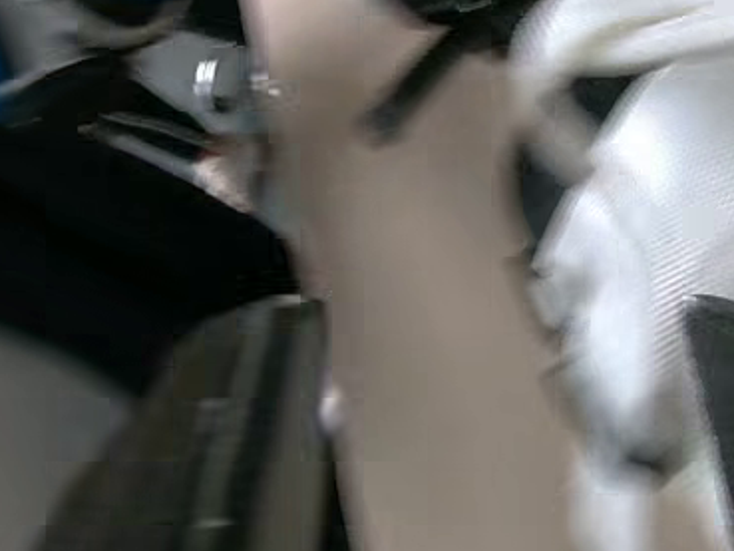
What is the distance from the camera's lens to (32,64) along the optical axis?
1.165ft

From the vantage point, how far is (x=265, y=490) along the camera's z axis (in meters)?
0.066

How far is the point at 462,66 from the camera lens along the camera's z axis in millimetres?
282

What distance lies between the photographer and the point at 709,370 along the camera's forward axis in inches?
3.74

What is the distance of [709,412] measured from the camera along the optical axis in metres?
0.095

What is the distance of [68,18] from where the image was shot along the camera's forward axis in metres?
0.337

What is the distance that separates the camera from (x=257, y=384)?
0.075 metres

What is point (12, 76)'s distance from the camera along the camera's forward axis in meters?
0.358

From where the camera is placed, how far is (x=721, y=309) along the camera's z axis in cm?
9.4
